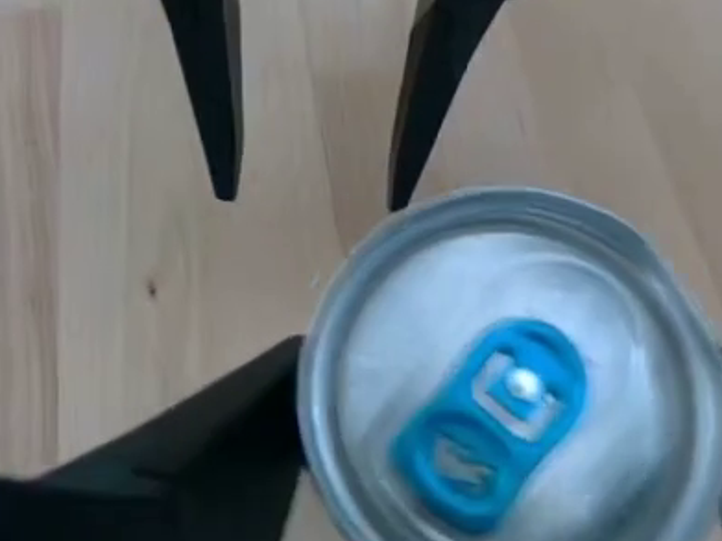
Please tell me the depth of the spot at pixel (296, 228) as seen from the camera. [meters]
Depth: 0.226 meters.

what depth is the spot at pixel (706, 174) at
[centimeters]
Estimated at 24.3 centimeters.

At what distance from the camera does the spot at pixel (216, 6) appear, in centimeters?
The depth is 13.1 centimeters.

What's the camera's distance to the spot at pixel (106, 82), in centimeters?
It's roughly 24.8 centimeters from the lens.

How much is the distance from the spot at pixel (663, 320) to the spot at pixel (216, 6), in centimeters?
Close to 10.9 centimeters.

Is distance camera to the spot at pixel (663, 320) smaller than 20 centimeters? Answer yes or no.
Yes.

